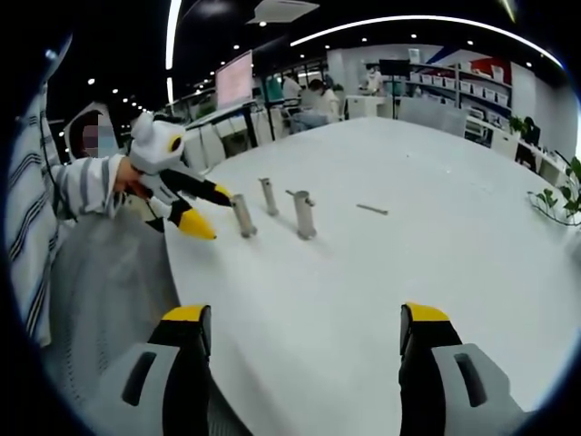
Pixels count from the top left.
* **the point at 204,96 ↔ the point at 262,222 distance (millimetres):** 5826
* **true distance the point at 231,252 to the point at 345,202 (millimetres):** 198
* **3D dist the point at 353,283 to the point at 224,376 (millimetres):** 166
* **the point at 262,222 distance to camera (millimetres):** 306
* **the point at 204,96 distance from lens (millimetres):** 4112
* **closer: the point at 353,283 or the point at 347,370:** point at 347,370
